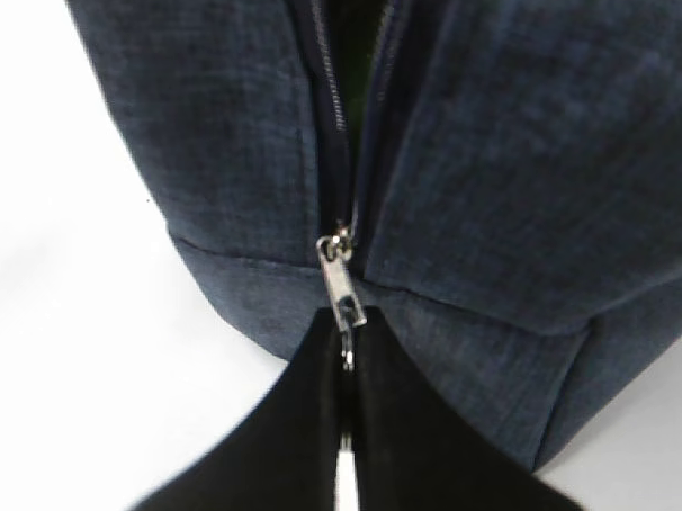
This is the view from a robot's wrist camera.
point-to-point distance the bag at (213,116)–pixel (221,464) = 56 mm.
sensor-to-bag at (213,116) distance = 94 mm.
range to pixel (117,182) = 268 mm.
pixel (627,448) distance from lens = 182 mm.
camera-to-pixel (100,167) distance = 275 mm.
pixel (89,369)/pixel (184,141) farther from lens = Pixel (89,369).
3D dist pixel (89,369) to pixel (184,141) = 156 mm.
